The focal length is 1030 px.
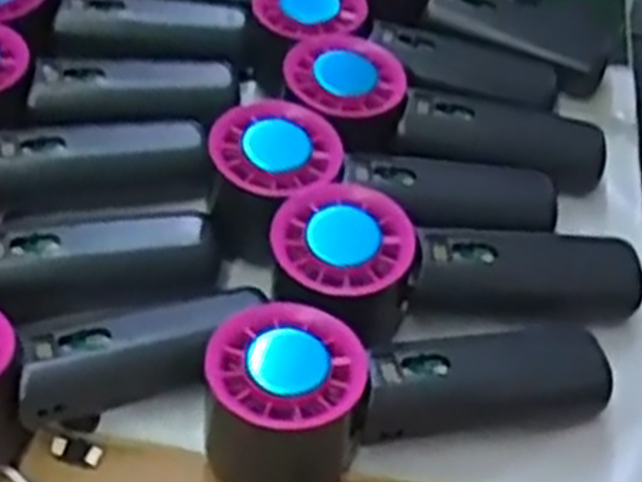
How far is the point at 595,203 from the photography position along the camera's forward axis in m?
0.50

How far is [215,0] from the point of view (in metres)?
0.55

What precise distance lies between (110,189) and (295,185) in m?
0.09

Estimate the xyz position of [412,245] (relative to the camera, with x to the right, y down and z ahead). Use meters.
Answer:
(0.037, 0.002, 0.416)

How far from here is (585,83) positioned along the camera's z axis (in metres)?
0.54

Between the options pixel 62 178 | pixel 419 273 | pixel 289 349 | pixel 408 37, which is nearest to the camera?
pixel 289 349

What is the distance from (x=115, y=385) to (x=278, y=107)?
0.14 meters

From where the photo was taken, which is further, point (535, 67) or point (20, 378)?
point (535, 67)

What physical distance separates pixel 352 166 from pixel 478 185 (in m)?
0.06

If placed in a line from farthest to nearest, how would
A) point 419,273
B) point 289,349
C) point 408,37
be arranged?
point 408,37, point 419,273, point 289,349

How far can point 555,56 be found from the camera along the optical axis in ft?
1.75

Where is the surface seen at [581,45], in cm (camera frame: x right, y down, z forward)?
(13.9, -10.5, 54.3)

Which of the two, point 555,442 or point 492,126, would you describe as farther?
point 492,126

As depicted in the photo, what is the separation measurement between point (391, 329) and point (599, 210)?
0.14 metres

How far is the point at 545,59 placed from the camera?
529 mm

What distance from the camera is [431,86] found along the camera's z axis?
1.668 feet

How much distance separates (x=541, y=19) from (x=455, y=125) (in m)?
0.11

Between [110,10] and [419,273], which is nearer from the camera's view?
[419,273]

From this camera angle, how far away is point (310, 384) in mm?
366

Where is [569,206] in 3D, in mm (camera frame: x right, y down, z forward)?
(123, -17, 505)

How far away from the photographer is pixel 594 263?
44.1 cm

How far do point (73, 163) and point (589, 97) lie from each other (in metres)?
0.27

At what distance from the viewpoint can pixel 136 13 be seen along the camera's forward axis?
1.799 feet
